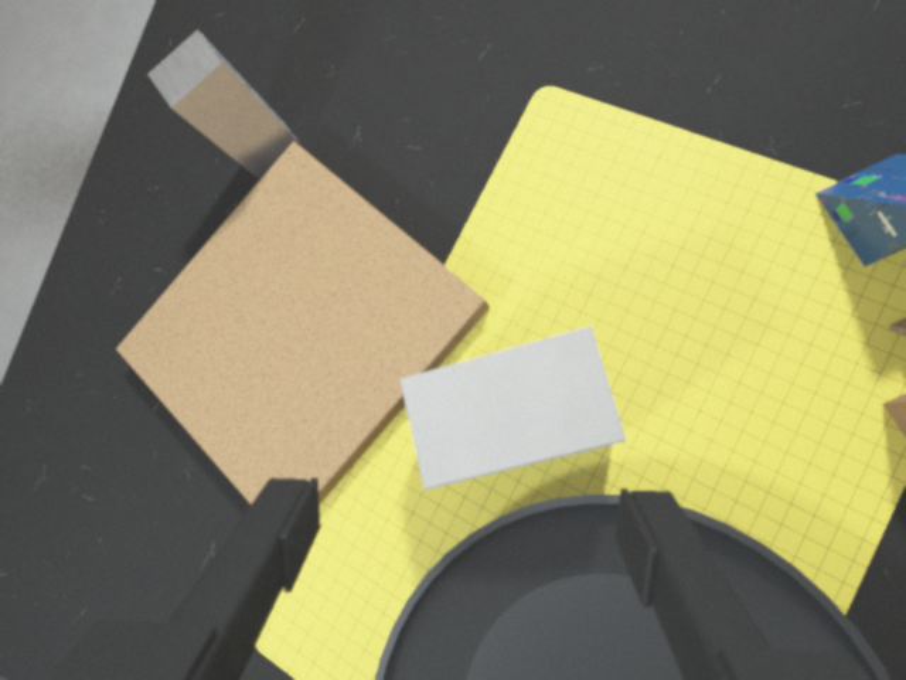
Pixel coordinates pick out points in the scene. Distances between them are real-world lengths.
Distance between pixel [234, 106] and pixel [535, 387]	10.1 inches
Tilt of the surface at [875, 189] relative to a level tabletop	57°
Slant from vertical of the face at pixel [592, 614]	90°
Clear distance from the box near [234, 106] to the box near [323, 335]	0.2 inches
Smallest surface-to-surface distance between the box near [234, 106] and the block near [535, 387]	8.2 inches
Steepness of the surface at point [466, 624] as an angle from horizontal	25°
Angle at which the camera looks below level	74°
